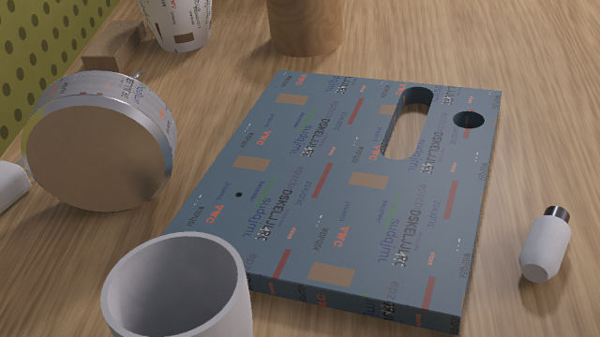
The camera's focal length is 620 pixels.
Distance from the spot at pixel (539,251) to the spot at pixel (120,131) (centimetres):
22.8 cm
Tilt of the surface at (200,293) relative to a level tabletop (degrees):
82°
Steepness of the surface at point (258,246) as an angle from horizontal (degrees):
0°
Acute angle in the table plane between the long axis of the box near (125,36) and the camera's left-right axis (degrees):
81°
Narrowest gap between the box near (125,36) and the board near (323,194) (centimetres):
14.5 cm
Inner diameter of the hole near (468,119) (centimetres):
2.0 cm
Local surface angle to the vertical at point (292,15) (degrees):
0°
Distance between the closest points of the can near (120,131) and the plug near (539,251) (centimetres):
19.7 cm
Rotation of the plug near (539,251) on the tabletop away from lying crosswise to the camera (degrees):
60°
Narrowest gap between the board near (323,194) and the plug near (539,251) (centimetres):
2.2 cm
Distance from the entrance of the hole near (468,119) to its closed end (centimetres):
1.0 cm
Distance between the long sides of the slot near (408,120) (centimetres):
2.2 cm
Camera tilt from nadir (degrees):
52°
